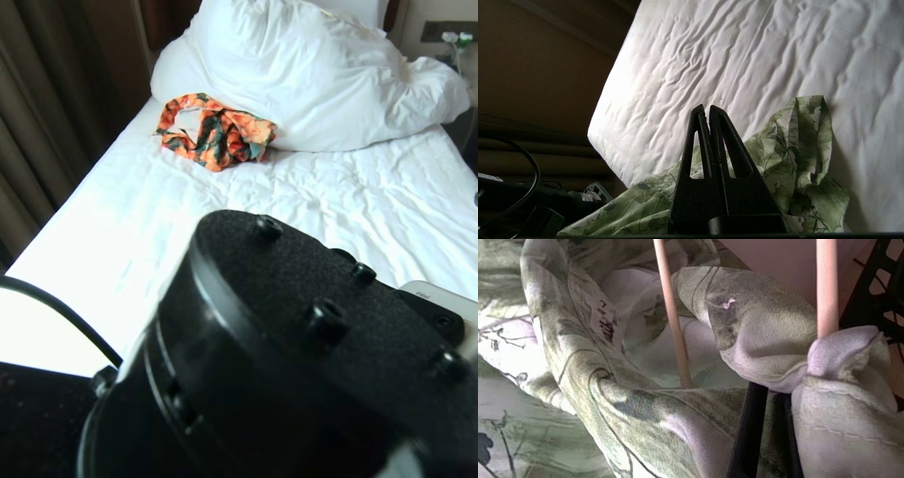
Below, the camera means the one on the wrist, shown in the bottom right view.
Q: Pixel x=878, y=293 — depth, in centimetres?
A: About 47.5 cm
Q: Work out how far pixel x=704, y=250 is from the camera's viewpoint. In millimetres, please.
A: About 384 mm
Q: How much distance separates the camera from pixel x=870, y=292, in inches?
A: About 18.9 in
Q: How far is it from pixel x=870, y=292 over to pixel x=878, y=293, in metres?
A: About 0.009 m
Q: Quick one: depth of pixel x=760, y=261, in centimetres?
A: About 44.3 cm
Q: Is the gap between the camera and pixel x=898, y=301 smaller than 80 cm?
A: Yes
